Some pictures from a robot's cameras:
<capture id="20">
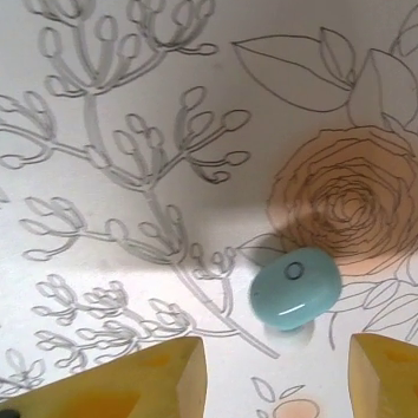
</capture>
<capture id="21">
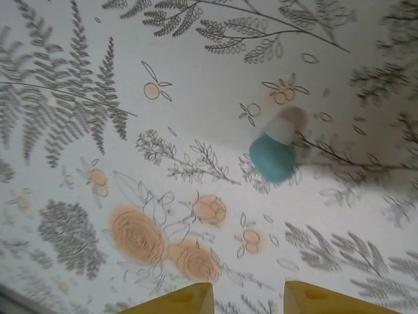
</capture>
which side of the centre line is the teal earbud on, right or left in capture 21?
right
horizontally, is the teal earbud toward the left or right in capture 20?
right
